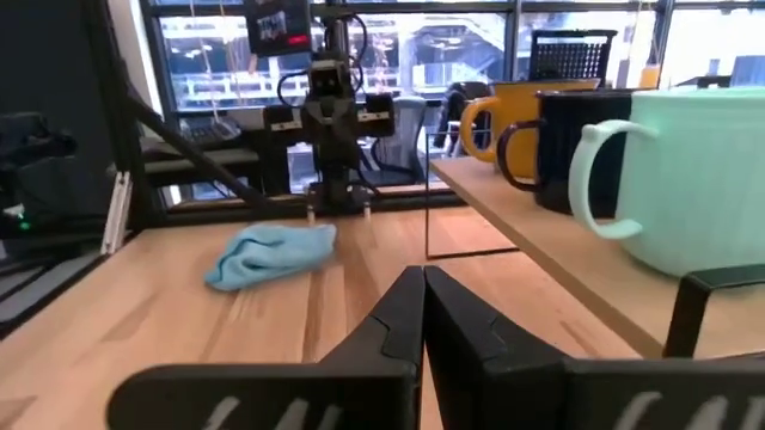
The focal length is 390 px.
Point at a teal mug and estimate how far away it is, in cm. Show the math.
Pixel: (689, 225)
Edge pixels: (666, 91), (666, 272)
Size in pixels = 272 - 91 = 181 px
Real size ≈ 8.8 cm
Depth = focal length * real size / size in pixels = 390 * 8.8 / 181 = 19.0 cm
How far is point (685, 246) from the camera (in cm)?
18.1
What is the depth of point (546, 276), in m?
0.501
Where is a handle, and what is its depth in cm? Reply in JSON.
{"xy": [623, 228], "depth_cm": 20.0}
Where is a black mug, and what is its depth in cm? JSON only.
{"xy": [571, 109], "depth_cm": 27.0}
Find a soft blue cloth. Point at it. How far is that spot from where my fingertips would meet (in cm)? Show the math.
Where the fingertips would meet: pixel (426, 282), depth ≈ 10.9 cm
Soft blue cloth: pixel (271, 251), depth ≈ 52.6 cm
Forward = object depth - fingertip depth = 52.6 - 10.9 = 41.7 cm
Right of the fingertips ≈ -16.9 cm
Down from the fingertips ≈ 3.0 cm
Total distance = sqrt(forward^2 + right^2 + down^2) = sqrt(41.7^2 + (-16.9)^2 + 3.0^2) = 45.1 cm
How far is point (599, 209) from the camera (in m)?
0.283
